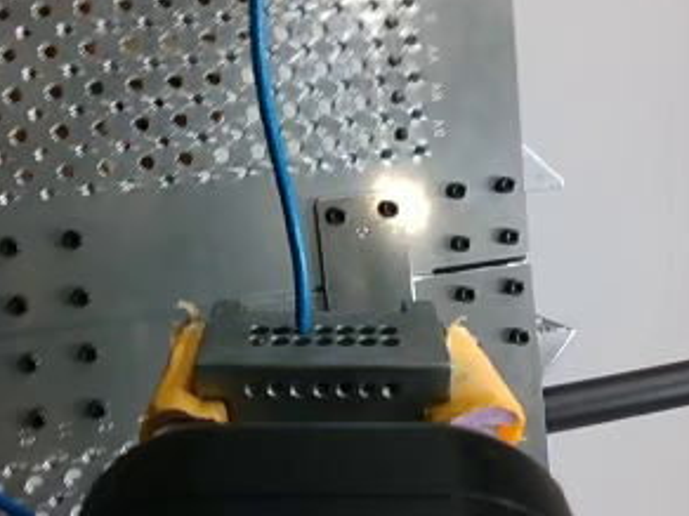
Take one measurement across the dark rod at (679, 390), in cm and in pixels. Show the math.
Real size ≈ 2.8 cm
Edge pixels: (674, 364), (682, 406)
Size in pixels = √((682 − 674)² + (406 − 364)²) = 43 px
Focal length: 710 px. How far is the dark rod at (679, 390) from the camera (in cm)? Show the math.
Depth = focal length × real size ÷ size in pixels = 710 × 2.8 ÷ 43 = 46.2 cm
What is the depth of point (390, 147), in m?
0.40
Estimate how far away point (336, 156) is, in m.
0.39
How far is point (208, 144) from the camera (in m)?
0.38
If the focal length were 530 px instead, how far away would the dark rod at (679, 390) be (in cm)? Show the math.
Depth = focal length × real size ÷ size in pixels = 530 × 2.8 ÷ 43 = 34.5 cm
